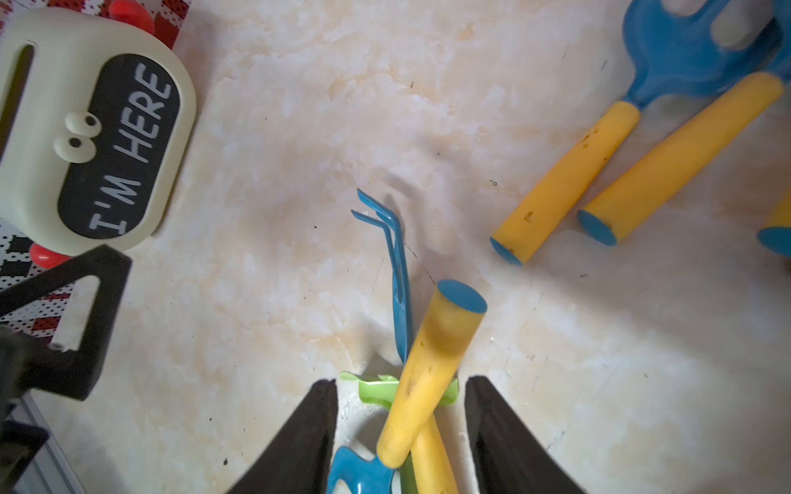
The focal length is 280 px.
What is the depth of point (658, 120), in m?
0.165
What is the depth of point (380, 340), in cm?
20.8
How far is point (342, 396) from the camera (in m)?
0.213
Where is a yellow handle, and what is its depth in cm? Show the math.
Position in the image: (525, 229)
Edges: (553, 167), (582, 193)
Size in pixels = sqrt((582 - 553)^2 + (193 - 167)^2) = 39 px
Real size: about 2.1 cm
Distance from the camera = focal length * real size / size in pixels = 280 * 2.1 / 39 = 15.1 cm
